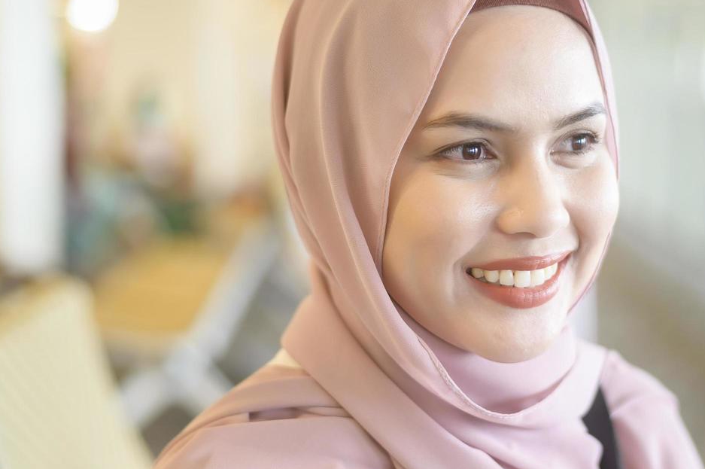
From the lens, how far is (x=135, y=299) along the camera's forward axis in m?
4.40

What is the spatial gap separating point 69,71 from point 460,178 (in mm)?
5633

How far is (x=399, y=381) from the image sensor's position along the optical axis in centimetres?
96

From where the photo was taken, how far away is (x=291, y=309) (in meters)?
6.99

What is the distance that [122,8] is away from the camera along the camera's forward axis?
8.61 metres

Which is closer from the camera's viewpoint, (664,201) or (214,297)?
(214,297)

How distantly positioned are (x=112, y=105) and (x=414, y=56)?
7387 mm

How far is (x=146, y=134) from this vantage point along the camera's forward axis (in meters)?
7.96

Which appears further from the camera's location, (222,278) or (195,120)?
(195,120)

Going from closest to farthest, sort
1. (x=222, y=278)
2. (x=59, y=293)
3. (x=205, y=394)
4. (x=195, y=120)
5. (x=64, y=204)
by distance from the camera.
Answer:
1. (x=59, y=293)
2. (x=205, y=394)
3. (x=222, y=278)
4. (x=64, y=204)
5. (x=195, y=120)

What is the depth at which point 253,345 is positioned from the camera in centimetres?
565

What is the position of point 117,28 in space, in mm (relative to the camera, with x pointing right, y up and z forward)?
(-2053, 1812, 8434)

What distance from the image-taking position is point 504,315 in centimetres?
90

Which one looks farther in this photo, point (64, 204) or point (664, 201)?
point (664, 201)

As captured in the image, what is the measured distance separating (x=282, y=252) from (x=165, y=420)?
361 cm

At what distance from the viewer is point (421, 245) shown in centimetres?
88

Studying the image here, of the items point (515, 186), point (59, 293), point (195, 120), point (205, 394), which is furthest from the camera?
point (195, 120)

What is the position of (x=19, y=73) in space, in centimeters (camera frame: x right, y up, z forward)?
(-178, 87, 520)

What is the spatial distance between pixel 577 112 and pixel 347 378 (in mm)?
352

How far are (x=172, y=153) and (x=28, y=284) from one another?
4722 mm

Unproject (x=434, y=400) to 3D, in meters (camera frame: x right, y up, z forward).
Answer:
(0.08, -0.17, 0.95)

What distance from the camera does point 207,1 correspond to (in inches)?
390

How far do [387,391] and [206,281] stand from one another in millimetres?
3880
